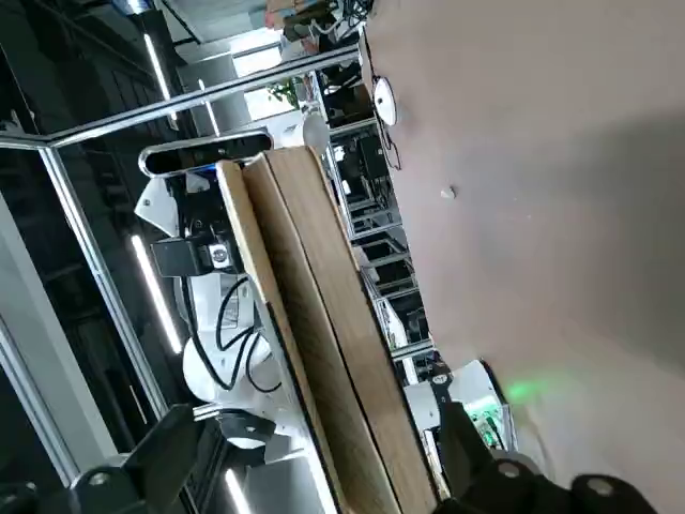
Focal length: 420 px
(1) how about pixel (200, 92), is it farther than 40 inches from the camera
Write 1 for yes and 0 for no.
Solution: 1
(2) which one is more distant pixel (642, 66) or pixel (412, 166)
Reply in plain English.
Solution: When pixel (642, 66) and pixel (412, 166) are compared by camera distance, the farther is pixel (412, 166).
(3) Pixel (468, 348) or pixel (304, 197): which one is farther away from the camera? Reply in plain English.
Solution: Of pixel (468, 348) and pixel (304, 197), the more distant from the viewpoint is pixel (468, 348).
